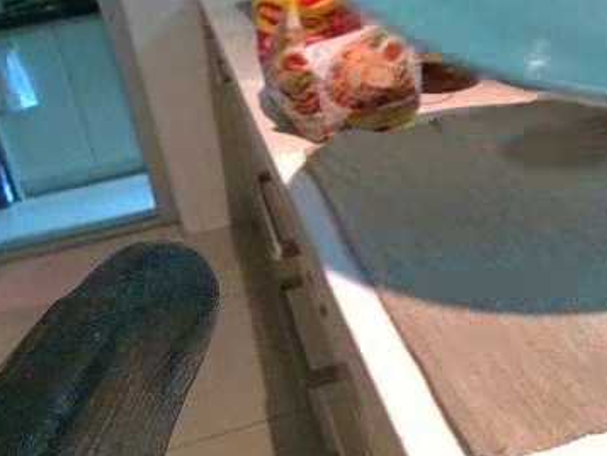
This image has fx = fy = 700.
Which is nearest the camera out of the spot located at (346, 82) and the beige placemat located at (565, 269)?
beige placemat
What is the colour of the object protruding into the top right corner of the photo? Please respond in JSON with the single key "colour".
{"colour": "teal"}
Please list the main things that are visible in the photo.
The photo shows a countertop with drawers and handles beneath it, a woven mat, colourful packaging, a teal object, a dark rounded object and a tiled floor.
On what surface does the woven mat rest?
On the white countertop
